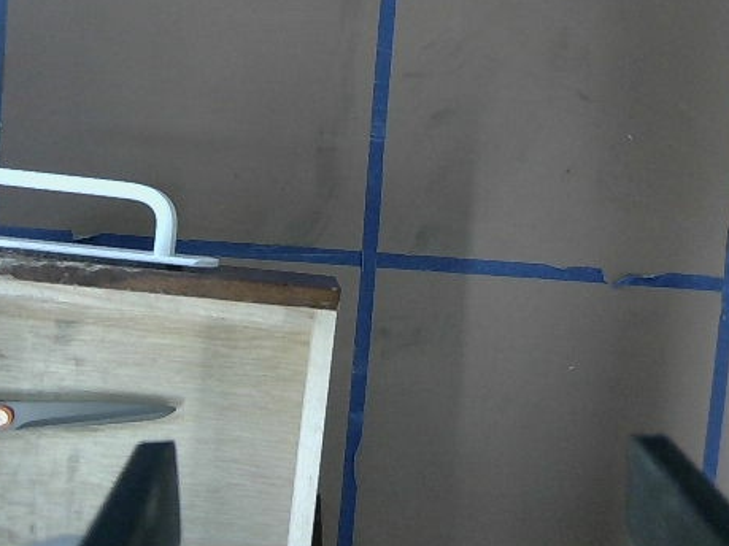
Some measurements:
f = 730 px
Measured from the fingertips, the blades at (69, 413) is 10 inches away.
